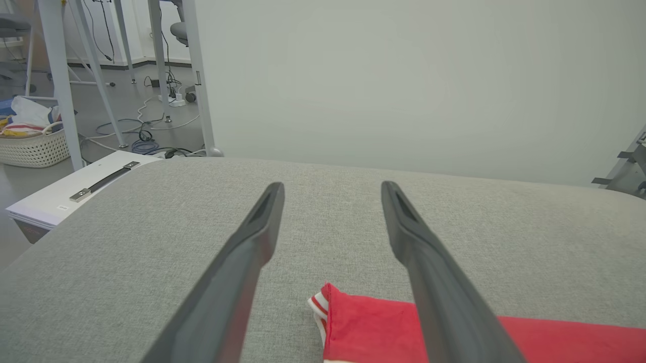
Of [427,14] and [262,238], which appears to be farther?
[427,14]

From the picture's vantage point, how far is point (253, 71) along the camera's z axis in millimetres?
600

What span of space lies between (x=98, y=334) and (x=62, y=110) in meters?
0.997

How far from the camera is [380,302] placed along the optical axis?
20.7 cm

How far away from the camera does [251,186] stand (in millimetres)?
376

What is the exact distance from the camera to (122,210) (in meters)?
0.321

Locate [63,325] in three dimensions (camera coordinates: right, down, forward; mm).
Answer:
(-220, 131, 192)

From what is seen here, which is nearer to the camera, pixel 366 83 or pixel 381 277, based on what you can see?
pixel 381 277

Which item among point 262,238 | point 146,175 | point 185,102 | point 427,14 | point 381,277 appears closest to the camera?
point 262,238

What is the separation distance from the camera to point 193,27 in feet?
1.814

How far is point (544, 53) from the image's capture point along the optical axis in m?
0.535

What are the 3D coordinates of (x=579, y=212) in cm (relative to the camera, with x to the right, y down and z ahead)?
(43.3, 6.8, 39.8)

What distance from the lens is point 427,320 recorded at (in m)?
0.063

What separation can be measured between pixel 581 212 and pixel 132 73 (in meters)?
3.060

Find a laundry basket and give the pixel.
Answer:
[31,146]

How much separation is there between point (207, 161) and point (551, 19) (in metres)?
0.770

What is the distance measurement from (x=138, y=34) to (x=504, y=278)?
3260mm

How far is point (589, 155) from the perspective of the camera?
66.4cm
